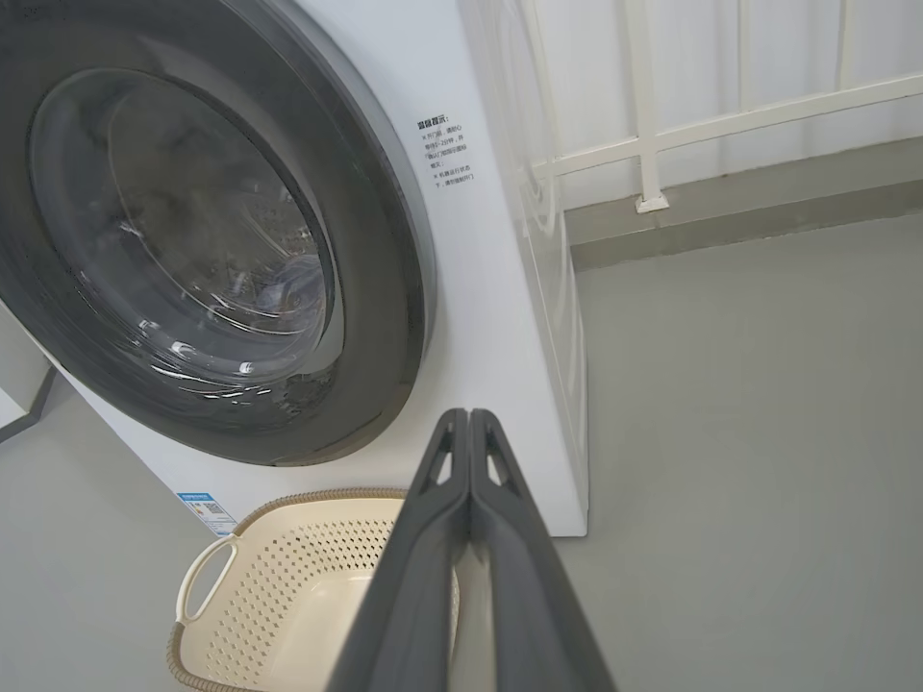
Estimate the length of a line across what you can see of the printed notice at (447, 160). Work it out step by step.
Actual span ≈ 4.6 cm
Edges: (437, 116), (454, 186)
Apparent span = √((454 − 437)² + (186 − 116)²) = 72 px
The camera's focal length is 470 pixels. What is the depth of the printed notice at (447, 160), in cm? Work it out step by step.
Depth = focal length × actual span / apparent span = 470 × 4.6 / 72 = 30.0 cm
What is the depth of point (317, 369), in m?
0.42
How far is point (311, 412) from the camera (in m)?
0.44
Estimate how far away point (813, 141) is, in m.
1.05
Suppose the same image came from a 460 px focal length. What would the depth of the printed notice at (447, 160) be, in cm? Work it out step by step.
Depth = focal length × actual span / apparent span = 460 × 4.6 / 72 = 29.4 cm
